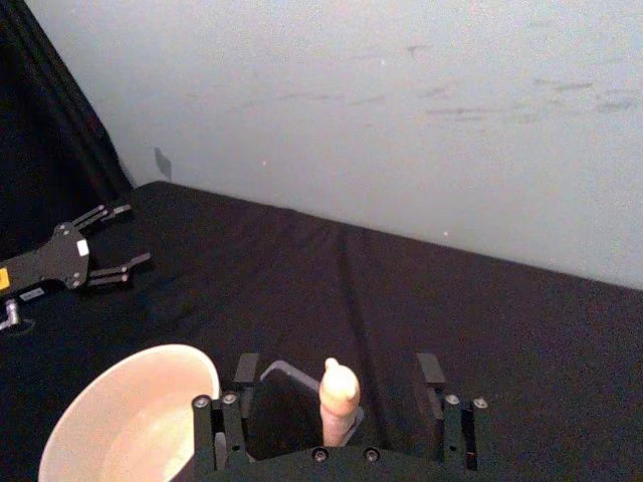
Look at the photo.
Estimate the camera's range to the point at x=310, y=203. Give it in centimeters. -> 59 centimeters
Compute the depth of the point at x=334, y=36 in camera coordinates. Give it in centimeters. -> 40 centimeters
Which is closer: the point at x=571, y=63, the point at x=61, y=412? -> The point at x=571, y=63
Checking: how far is the point at x=407, y=204 from my camera right now, in centimeters? -> 47 centimeters
What is the direct line distance between the point at x=61, y=412 and the point at x=334, y=36, in centimeters? -> 47 centimeters
distance camera the point at x=415, y=71
Give it in centimeters. -> 37 centimeters
Compute the depth of the point at x=342, y=341 in camera coordinates. Give it in centimeters. -> 39 centimeters
Q: distance between the point at x=407, y=204 and the point at x=342, y=341, in centimeters? -> 19 centimeters
